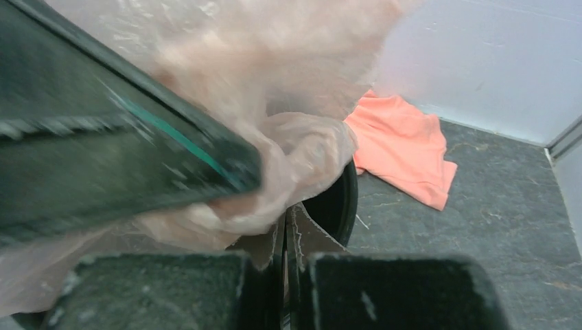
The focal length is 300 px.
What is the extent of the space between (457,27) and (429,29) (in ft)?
0.160

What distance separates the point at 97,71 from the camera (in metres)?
0.069

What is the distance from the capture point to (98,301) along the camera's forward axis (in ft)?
0.098

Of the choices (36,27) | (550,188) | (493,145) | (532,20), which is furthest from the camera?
(493,145)

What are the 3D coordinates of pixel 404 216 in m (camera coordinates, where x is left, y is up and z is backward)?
(-0.198, -0.086, -0.510)

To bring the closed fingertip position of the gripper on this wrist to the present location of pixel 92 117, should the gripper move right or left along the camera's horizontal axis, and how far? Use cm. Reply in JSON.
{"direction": "left", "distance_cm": 4.5}

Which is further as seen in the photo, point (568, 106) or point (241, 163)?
point (568, 106)

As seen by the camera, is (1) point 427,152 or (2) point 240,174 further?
(1) point 427,152

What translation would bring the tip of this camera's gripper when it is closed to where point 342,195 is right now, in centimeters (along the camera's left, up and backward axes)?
(-3.7, -0.3, -5.0)

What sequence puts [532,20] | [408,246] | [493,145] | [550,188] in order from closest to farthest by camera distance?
[408,246], [532,20], [550,188], [493,145]

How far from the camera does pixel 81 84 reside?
6.8 centimetres

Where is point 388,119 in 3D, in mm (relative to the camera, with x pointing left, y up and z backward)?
(-206, 97, -615)

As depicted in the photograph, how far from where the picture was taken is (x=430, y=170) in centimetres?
56.3

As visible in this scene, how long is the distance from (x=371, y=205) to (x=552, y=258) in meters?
0.299

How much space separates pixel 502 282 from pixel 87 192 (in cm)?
55.9

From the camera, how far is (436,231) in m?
0.495

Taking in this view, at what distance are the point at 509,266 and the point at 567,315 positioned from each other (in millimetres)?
87

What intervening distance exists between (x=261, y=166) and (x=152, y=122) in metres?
0.031

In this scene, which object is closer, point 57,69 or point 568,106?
point 57,69

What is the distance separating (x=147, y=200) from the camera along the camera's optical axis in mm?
75

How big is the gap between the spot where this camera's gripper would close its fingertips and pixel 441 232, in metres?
0.441

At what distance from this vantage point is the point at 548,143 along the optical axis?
664mm

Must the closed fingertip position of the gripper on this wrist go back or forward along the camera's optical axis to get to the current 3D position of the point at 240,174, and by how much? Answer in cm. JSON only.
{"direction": "back", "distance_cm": 6.7}

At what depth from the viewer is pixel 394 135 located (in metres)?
0.606

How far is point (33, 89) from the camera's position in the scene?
0.065 meters

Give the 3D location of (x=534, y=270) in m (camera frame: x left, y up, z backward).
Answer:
(-0.388, -0.165, -0.464)

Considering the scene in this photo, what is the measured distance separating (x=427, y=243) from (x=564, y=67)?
425mm
